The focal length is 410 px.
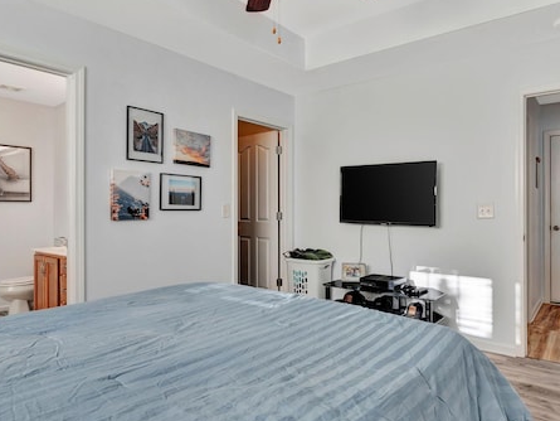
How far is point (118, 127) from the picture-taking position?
301cm

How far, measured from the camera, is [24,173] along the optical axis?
505cm

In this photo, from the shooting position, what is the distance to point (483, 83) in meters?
3.30

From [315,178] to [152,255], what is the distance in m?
1.93

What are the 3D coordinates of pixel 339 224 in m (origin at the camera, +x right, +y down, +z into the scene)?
(0.61, 0.15, 4.21)

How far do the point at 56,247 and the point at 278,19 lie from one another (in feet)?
11.1

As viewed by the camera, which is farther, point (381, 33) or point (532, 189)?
point (532, 189)

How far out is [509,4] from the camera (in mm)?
2612

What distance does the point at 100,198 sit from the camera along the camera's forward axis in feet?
9.50

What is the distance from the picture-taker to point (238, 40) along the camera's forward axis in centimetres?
312

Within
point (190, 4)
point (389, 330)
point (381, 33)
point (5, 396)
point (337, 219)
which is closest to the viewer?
point (5, 396)

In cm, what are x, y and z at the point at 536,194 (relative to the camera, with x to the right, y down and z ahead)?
(289, -18, 446)

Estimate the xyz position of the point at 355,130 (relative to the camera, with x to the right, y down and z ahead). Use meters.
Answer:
(0.76, -0.80, 4.10)

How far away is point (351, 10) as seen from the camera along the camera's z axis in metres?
3.22

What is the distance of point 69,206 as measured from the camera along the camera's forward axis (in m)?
2.79

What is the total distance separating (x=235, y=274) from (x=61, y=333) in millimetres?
2394

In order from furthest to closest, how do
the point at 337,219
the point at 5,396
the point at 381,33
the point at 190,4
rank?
the point at 337,219 → the point at 381,33 → the point at 190,4 → the point at 5,396

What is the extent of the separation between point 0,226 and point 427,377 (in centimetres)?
515

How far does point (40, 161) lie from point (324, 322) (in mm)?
4842

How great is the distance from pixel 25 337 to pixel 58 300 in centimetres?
273

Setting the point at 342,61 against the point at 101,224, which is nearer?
the point at 101,224

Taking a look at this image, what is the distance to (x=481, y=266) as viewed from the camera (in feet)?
10.8
